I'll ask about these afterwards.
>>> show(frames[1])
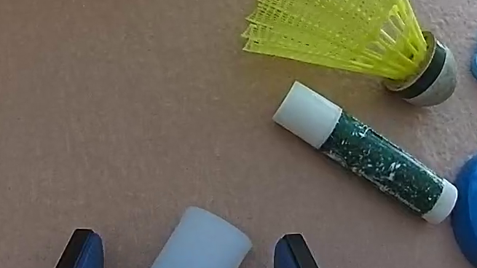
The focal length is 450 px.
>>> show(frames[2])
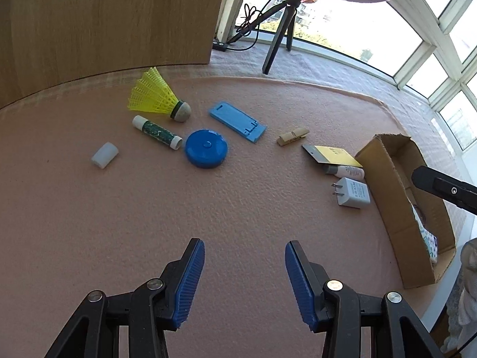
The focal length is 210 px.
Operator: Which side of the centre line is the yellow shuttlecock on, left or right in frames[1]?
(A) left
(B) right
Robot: B
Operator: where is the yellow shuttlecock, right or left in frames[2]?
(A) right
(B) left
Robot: B
